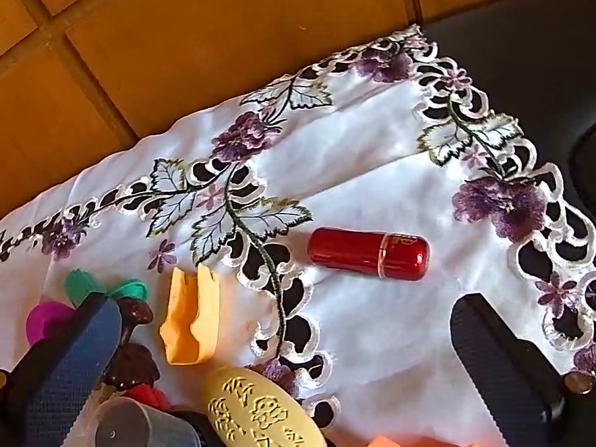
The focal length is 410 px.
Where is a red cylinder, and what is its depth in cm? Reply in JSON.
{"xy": [383, 255], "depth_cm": 21.7}
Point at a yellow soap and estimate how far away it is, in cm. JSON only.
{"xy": [273, 436], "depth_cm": 16.3}
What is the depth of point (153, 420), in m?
0.154
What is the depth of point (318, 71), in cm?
39.9
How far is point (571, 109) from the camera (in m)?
0.260
